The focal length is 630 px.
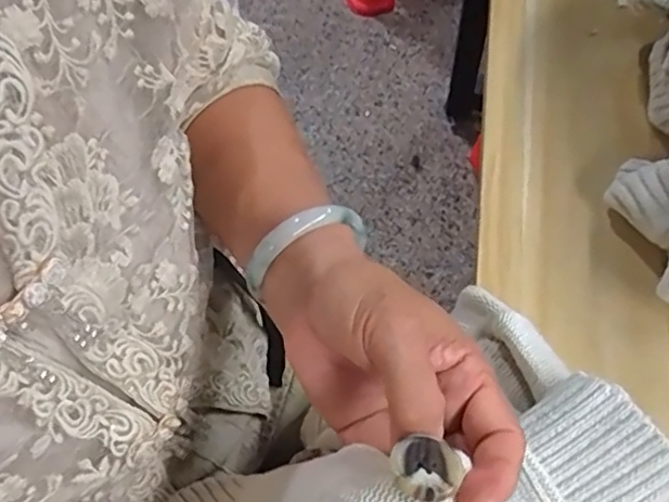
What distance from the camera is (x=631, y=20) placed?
1.524 ft

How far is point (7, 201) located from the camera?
23.3cm

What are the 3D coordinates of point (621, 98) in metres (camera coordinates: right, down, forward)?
(0.202, -0.108, 0.446)

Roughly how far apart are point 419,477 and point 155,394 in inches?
6.33

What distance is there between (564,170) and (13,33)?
1.095 feet

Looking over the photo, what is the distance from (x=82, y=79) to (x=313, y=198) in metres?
0.134

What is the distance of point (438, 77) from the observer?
1398 millimetres

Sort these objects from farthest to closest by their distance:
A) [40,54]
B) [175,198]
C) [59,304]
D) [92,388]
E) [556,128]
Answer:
[556,128] → [175,198] → [92,388] → [59,304] → [40,54]

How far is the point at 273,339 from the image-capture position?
0.463 metres

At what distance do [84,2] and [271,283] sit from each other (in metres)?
0.150

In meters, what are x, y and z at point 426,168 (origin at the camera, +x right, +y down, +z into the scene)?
(0.190, -0.171, 1.304)

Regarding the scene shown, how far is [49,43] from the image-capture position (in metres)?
0.230

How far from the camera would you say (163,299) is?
0.330m

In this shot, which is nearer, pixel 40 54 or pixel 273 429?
pixel 40 54

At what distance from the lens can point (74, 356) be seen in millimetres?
286

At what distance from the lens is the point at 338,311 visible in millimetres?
269

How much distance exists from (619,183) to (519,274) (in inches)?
3.14

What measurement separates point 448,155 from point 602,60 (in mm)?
846

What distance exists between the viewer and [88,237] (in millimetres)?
269

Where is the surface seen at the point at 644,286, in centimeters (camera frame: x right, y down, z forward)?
(18.5, 2.1, 37.7)

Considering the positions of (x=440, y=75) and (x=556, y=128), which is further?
(x=440, y=75)

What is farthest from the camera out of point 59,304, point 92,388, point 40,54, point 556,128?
point 556,128

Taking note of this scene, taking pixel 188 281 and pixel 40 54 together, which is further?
pixel 188 281
